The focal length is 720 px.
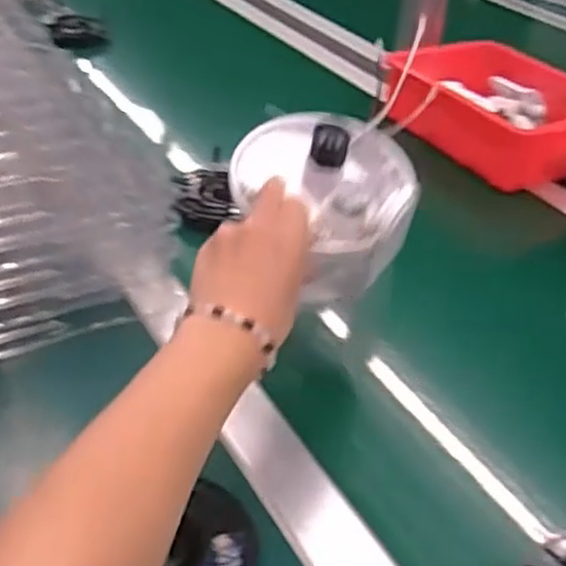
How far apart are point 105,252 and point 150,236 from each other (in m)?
0.035

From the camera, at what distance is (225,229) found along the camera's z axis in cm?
39.5

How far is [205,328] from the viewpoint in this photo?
356mm

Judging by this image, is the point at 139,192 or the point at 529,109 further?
the point at 529,109

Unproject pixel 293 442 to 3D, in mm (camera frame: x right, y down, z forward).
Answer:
(7, 104, 464)

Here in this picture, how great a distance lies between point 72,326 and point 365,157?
0.248 metres

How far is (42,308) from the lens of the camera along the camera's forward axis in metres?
0.519

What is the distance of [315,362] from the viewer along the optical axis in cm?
55.5

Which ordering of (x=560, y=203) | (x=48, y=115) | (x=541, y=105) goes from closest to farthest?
(x=48, y=115), (x=560, y=203), (x=541, y=105)

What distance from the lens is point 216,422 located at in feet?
1.068

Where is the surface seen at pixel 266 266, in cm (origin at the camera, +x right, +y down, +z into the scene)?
(-0.9, -0.9, 38.2)

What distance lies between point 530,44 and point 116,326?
4.204 feet

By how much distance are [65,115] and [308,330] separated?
0.882 feet

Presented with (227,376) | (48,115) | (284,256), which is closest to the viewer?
(227,376)

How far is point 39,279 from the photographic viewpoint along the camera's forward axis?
51.2cm

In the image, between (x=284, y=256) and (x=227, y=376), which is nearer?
(x=227, y=376)

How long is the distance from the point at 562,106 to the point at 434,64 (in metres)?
0.168

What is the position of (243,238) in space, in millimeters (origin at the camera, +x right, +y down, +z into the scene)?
(-21, -24, 389)

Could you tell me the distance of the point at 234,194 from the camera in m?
0.460

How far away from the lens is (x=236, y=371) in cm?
34.9

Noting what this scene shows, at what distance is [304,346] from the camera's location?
55.5 cm

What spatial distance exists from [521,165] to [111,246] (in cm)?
45.7

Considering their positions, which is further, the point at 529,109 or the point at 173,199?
the point at 529,109
